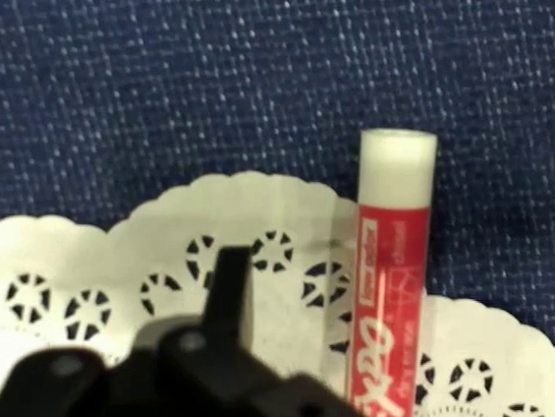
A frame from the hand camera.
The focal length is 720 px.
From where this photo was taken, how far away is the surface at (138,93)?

approx. 18.0 centimetres

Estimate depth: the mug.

This image doesn't seem to have a mug in it.

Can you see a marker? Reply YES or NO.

YES

